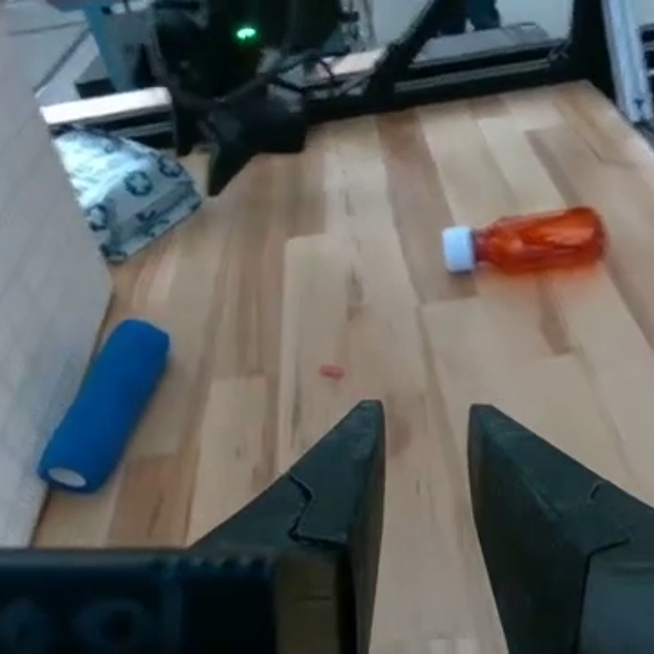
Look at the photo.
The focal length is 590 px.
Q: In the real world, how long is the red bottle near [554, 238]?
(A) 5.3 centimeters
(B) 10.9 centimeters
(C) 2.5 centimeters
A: (B) 10.9 centimeters
